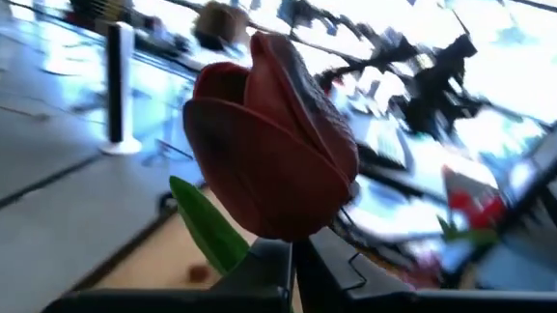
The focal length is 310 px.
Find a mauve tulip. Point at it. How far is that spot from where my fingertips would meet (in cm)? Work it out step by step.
Where the fingertips would meet: pixel (294, 228), depth: about 11.0 cm
Mauve tulip: pixel (269, 136), depth: about 8.6 cm
Forward = object depth - fingertip depth = 8.6 - 11.0 = -2.4 cm
Right of the fingertips: about -0.9 cm
Down from the fingertips: about -2.9 cm
Straight-line distance = sqrt(forward^2 + right^2 + down^2) = sqrt((-2.4)^2 + (-0.9)^2 + (-2.9)^2) = 3.9 cm
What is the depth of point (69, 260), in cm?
153.5
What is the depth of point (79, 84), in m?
3.082
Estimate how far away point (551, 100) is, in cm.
285.2
